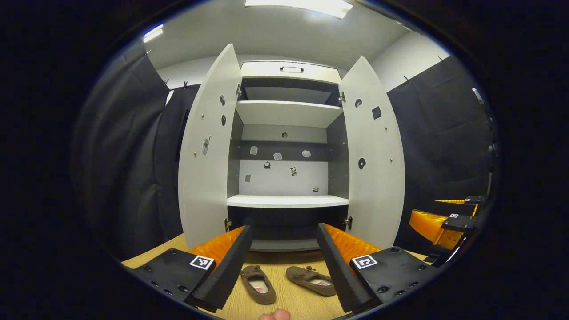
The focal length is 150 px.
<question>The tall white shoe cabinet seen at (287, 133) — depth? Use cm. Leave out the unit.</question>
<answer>80.8</answer>
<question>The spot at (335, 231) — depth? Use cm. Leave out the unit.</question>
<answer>12.1</answer>
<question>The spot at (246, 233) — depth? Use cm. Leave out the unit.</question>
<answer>13.4</answer>
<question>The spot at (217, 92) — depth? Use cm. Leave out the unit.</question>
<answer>36.1</answer>
